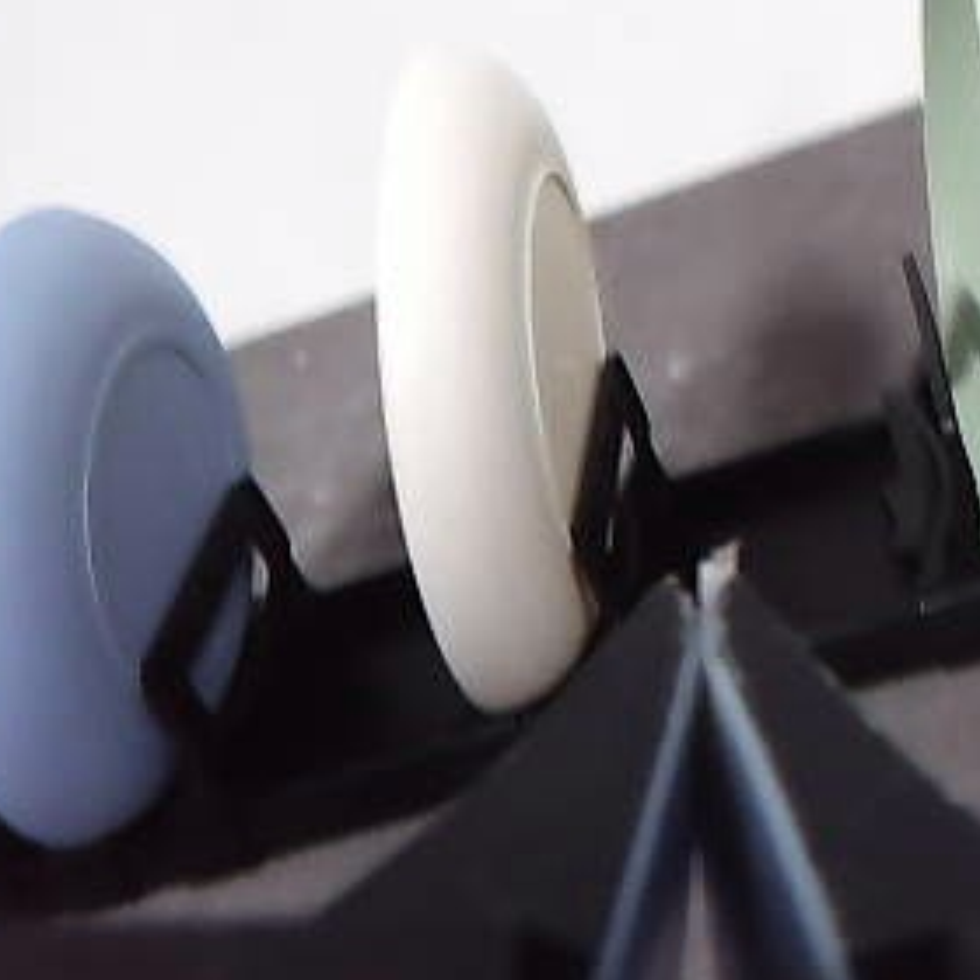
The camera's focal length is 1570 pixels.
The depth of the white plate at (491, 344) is 40.0cm.
